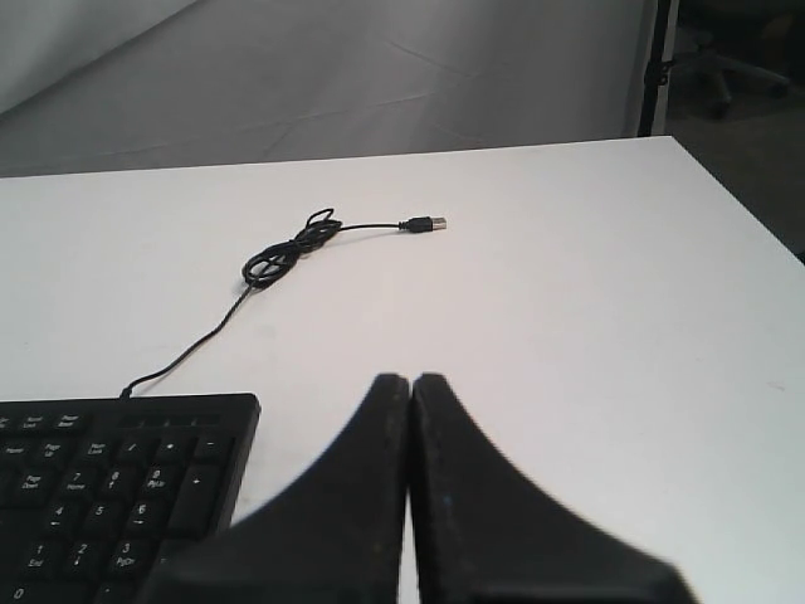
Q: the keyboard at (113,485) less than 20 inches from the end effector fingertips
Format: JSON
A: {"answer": true}
